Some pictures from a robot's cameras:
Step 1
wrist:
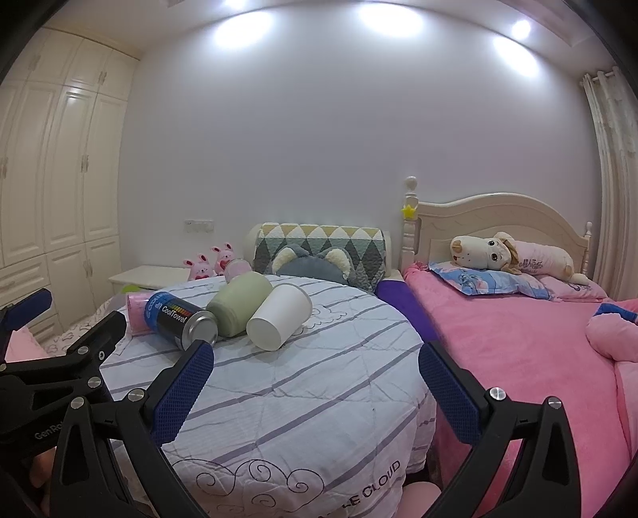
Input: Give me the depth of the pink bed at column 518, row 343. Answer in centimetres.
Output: 51.4 cm
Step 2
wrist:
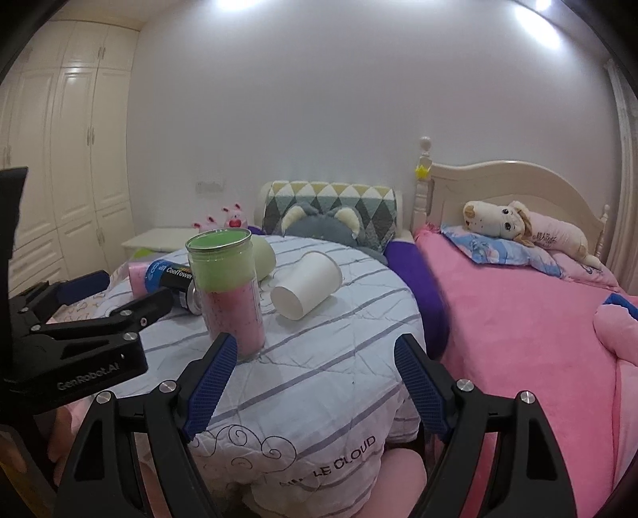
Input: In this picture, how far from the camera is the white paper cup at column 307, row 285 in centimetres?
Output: 30.9 cm
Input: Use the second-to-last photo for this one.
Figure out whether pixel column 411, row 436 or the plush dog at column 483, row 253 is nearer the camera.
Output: Pixel column 411, row 436
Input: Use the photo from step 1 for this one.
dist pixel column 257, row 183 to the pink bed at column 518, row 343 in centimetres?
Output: 144.4 cm
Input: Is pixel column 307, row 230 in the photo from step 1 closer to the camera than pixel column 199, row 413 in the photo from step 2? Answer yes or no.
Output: No
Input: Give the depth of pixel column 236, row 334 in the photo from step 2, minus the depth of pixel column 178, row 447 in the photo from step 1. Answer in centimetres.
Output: 9.6 cm
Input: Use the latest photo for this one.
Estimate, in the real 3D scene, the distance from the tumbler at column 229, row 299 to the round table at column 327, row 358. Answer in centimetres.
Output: 12.0 cm
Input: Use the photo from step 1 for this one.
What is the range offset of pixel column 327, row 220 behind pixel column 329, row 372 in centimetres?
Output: 107.7 cm
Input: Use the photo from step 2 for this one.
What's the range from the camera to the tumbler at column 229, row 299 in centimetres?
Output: 22.4 cm
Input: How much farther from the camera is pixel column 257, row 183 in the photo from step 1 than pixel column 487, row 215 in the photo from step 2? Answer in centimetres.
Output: 41.2 cm
